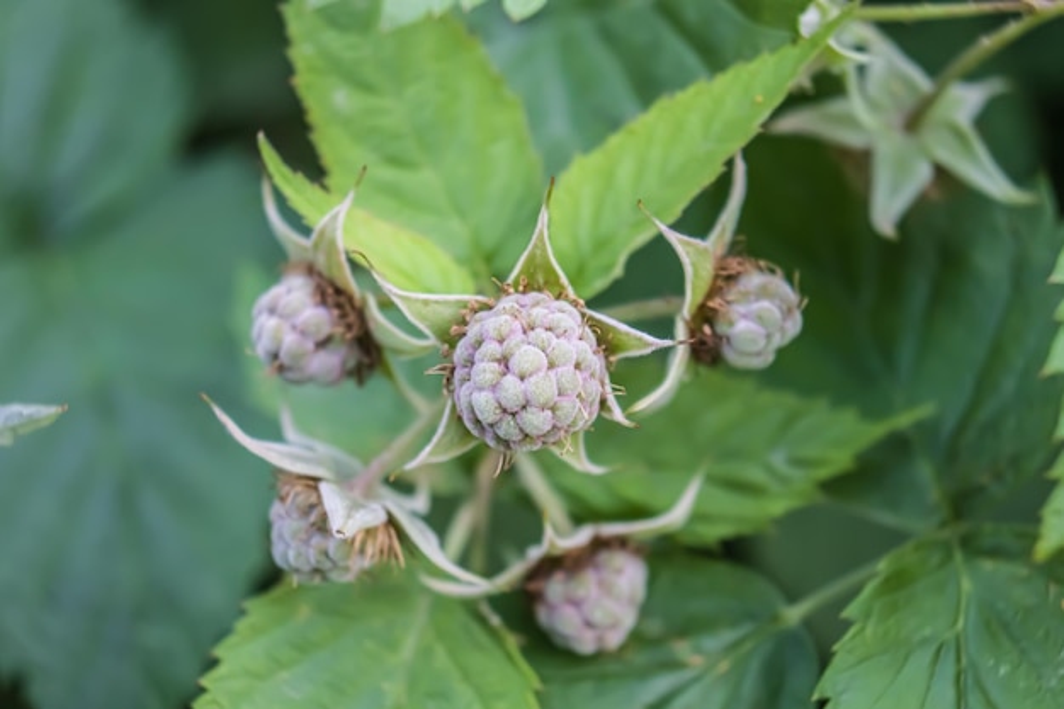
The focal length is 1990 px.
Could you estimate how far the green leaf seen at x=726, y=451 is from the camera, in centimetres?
17.9 centimetres.
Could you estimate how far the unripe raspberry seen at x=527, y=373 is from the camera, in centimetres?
14.3 centimetres.
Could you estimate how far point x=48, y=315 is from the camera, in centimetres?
23.3 centimetres.
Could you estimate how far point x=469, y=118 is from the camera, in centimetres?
17.6 centimetres.
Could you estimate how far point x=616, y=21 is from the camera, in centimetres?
19.7 centimetres.
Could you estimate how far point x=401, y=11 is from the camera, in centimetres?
16.5 centimetres.
